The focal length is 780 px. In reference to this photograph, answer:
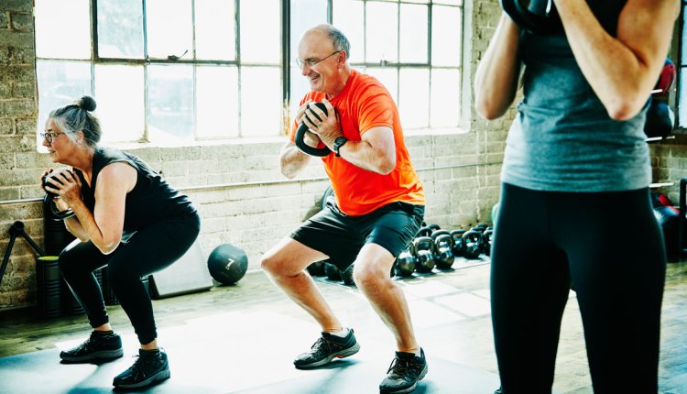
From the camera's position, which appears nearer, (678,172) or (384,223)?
(384,223)

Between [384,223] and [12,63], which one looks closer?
[384,223]

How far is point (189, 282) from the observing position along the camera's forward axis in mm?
5039

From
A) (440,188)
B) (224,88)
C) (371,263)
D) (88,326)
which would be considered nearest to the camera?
(371,263)

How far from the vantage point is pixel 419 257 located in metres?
5.56

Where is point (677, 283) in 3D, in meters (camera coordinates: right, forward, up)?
(2.23, 5.24, -0.58)

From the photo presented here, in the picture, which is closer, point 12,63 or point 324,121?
point 324,121

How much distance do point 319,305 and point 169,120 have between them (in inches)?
96.5

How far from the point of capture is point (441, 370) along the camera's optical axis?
3.28 metres

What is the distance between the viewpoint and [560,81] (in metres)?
1.42

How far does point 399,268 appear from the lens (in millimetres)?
5414

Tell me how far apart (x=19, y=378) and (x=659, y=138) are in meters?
3.44

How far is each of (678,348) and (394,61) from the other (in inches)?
135

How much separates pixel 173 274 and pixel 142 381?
193cm

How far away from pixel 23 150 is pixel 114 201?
6.03ft

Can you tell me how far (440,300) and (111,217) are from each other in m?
2.38

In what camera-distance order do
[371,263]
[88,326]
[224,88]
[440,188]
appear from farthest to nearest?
[440,188]
[224,88]
[88,326]
[371,263]

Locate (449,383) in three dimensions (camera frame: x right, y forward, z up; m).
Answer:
(0.42, 3.10, -0.74)

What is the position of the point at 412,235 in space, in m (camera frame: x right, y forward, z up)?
(0.28, 3.12, -0.15)

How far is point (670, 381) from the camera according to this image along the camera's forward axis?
126 inches

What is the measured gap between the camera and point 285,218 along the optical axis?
18.9 ft

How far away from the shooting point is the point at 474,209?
6938 mm

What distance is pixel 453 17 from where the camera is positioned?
6.79m
